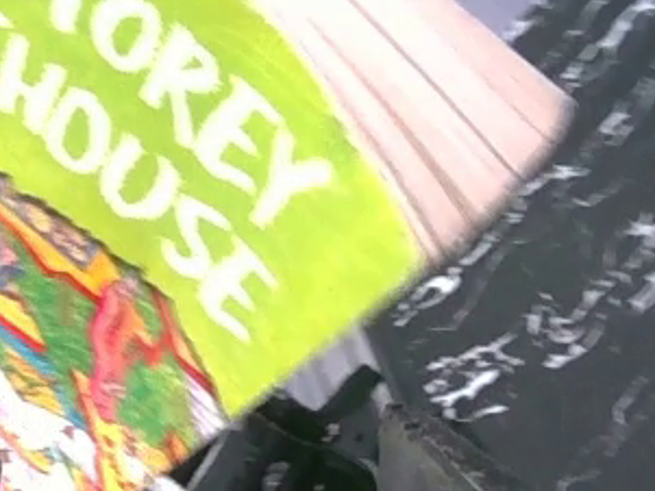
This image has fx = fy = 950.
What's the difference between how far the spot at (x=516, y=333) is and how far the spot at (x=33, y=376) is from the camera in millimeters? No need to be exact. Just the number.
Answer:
373
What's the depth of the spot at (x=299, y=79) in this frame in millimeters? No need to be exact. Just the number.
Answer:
124
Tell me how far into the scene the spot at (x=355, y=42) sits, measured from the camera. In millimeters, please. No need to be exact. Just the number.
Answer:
124
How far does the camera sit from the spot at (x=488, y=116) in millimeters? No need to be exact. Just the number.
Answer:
124
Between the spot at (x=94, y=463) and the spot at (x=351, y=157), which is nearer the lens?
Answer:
spot at (x=351, y=157)
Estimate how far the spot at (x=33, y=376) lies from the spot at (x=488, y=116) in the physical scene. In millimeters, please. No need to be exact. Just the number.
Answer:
110
